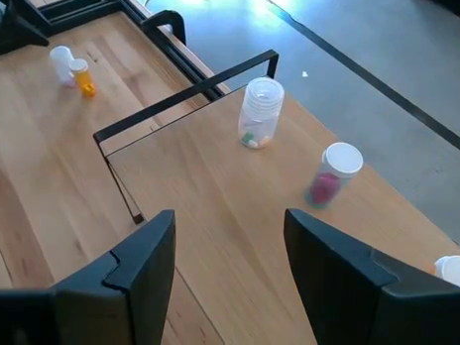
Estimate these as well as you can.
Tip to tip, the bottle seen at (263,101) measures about 0.067m.
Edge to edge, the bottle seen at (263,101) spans 0.032m.
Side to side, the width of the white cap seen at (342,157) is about 0.026m.
